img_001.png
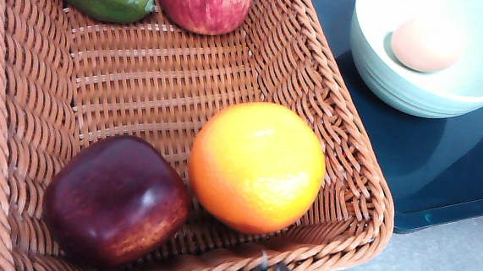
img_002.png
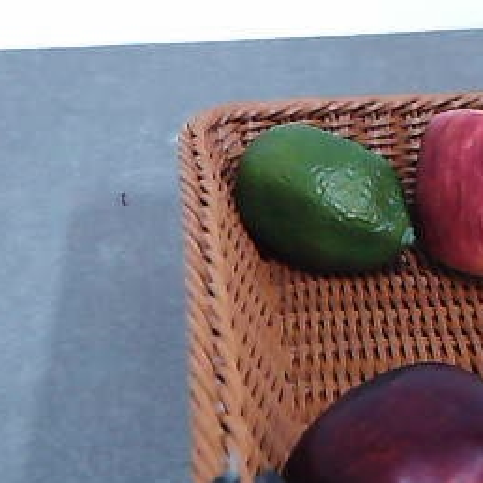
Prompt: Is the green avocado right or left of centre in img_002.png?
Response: Right.

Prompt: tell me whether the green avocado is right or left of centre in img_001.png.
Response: Left.

